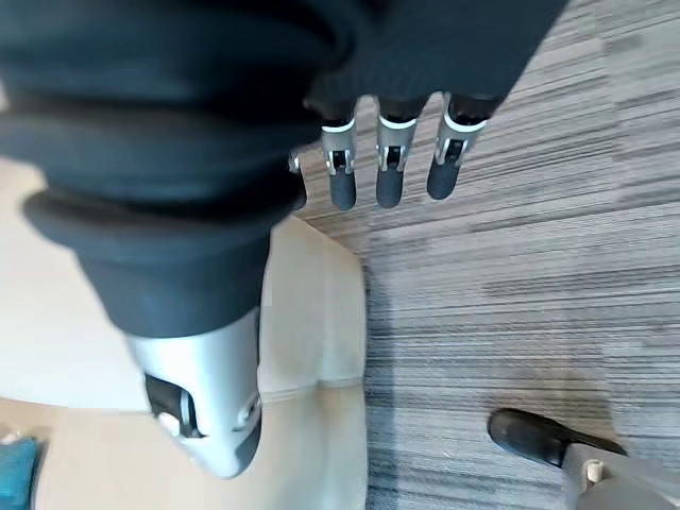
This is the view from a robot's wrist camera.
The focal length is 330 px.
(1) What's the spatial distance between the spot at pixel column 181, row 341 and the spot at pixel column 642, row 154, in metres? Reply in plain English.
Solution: From the spot at pixel column 181, row 341 to the spot at pixel column 642, row 154 it is 0.791 metres.
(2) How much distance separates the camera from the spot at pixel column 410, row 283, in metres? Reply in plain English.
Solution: The camera is separated from the spot at pixel column 410, row 283 by 0.666 metres.
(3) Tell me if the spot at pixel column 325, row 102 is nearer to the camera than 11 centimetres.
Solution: yes
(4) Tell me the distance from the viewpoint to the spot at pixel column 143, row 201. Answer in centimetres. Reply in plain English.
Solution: The depth of the spot at pixel column 143, row 201 is 5.0 centimetres.
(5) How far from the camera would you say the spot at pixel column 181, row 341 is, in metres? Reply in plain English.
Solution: The camera is separated from the spot at pixel column 181, row 341 by 0.068 metres.
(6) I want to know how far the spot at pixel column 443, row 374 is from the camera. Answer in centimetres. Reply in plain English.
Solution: The spot at pixel column 443, row 374 has a depth from the camera of 61.0 centimetres.
